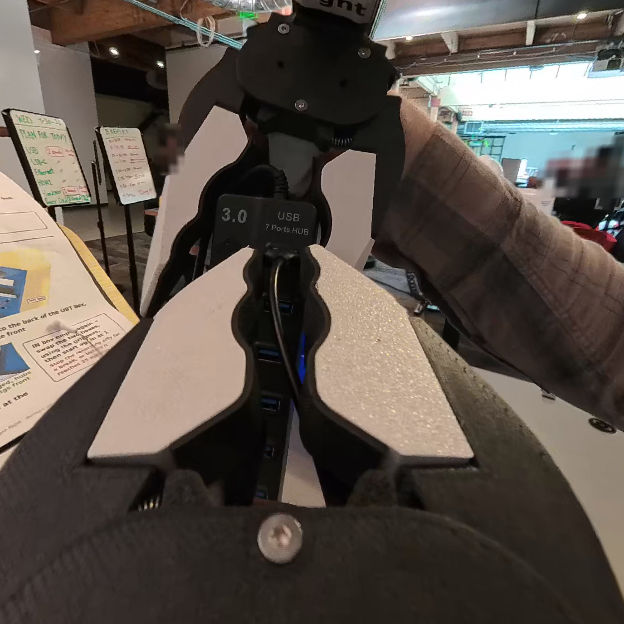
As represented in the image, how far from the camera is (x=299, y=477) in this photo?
0.487 meters

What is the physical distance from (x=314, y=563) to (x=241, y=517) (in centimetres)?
1.1

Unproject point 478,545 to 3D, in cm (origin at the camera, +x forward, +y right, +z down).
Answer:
(5.3, 2.2, 3.1)

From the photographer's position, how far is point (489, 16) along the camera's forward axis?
338.9 centimetres

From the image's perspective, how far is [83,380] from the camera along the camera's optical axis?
7.4 centimetres

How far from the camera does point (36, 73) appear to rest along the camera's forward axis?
11.514 feet

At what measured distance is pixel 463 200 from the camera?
10.27 inches

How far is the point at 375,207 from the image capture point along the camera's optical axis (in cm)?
16.2

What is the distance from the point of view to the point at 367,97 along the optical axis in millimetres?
165

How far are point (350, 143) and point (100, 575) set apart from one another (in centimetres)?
17.4

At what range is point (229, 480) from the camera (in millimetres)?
143

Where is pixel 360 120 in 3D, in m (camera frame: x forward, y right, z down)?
(0.163, 0.022, -0.088)

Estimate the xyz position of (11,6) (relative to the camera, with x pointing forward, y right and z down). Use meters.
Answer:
(3.187, -3.006, -3.060)

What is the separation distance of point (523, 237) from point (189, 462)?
0.279m

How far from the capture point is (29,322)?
324 millimetres

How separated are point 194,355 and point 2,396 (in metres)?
0.302
